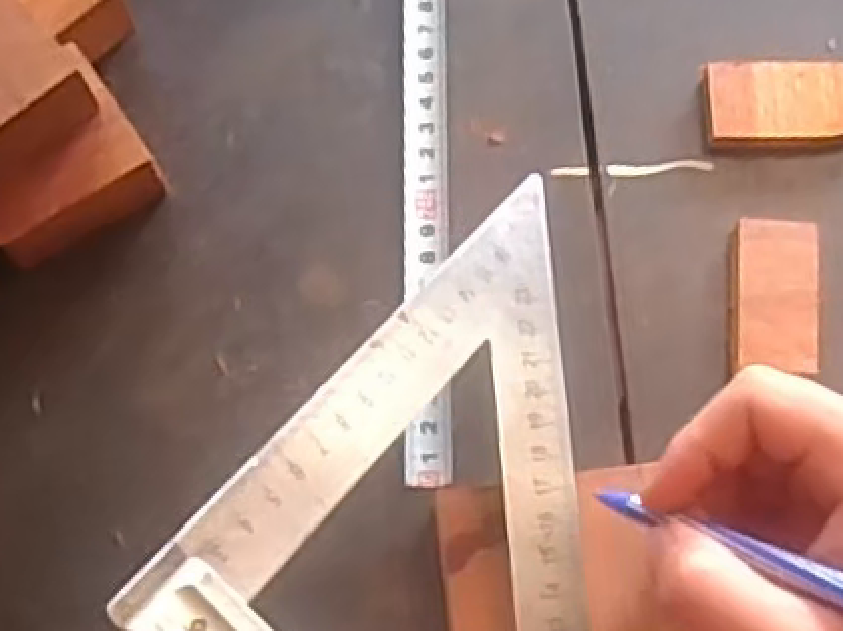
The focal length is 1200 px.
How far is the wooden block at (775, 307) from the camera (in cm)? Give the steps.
Endpoints: (775, 219), (775, 369)
Real size ≈ 5.1 cm
Apparent size = 369 - 219 = 150 px
Distance = focal length · real size / apparent size = 1200 · 5.1 / 150 = 40.8 cm
